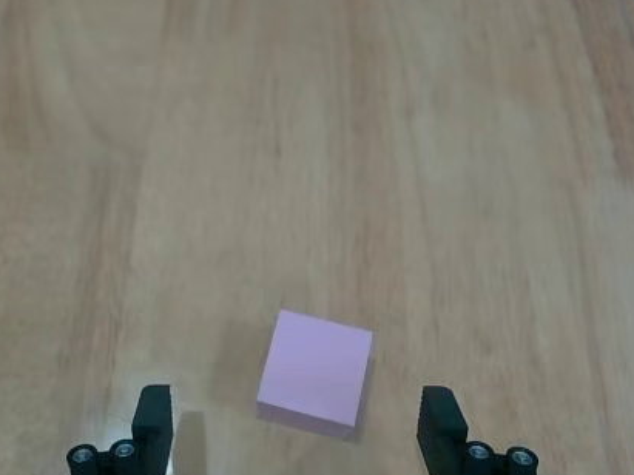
Let me know the depth of point (370, 25). (Unit: cm)
29.0 centimeters

Say the depth of point (0, 363). (Unit: cm)
20.4 centimeters

quick check: point (216, 312) or point (630, 101) closer to cam?
Point (216, 312)

Compute the depth of point (445, 156) in camera coordinates. (Unit: cm)
26.1 centimeters

what is distance between point (0, 363) and point (216, 312)
(Unit: cm)
7.8 centimeters

